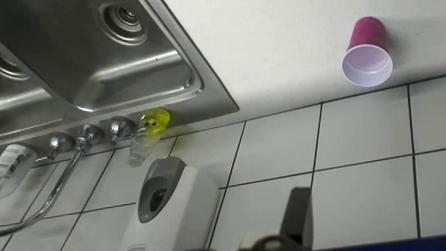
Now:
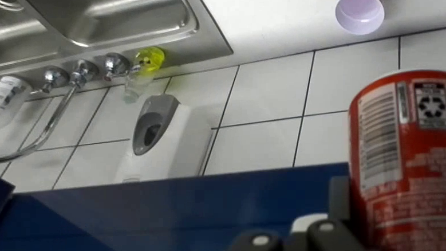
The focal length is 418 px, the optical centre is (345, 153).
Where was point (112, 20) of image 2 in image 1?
[117, 84]
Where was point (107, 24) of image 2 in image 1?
[112, 89]
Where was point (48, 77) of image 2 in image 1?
[54, 143]
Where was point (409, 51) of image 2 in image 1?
[419, 99]
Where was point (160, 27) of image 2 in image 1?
[165, 89]
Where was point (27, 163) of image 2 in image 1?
[32, 232]
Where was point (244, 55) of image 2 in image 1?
[250, 111]
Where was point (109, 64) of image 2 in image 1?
[115, 127]
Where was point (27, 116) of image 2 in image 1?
[33, 182]
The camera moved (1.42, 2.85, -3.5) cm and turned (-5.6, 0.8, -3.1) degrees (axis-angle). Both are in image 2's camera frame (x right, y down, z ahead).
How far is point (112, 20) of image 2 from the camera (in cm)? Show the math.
In image 1: (117, 84)
Lens distortion: small
With the camera's turn undone = (117, 84) rotated by (5.6, -0.8, 3.1) degrees = (109, 28)
Disparity in y = 28 − 20 = 8 px, too small to triangulate
Depth by eye ≈ 108.4 cm
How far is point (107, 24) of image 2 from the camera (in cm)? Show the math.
In image 1: (112, 89)
Lens distortion: small
With the camera's turn undone = (112, 89) rotated by (5.6, -0.8, 3.1) degrees = (104, 33)
Disparity in y = 33 − 24 = 9 px, too small to triangulate
Depth by eye ≈ 108.3 cm
